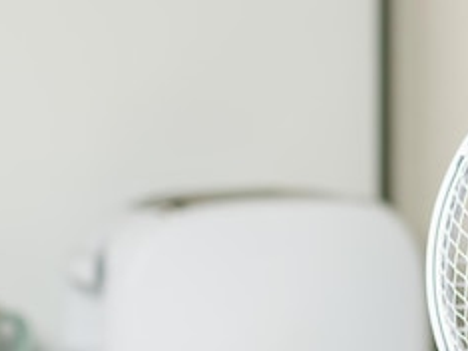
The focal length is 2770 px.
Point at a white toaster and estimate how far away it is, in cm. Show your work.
Location: (243, 326)
Edges: (64, 346), (423, 302)
Apparent size = √((423 - 64)² + (346 - 302)²) = 362 px
Physical size ≈ 24.7 cm
Depth = focal length · physical size / apparent size = 2770 · 24.7 / 362 = 189.0 cm
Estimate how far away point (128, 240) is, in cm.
186.4
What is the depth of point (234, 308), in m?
1.887
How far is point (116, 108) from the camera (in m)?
2.004
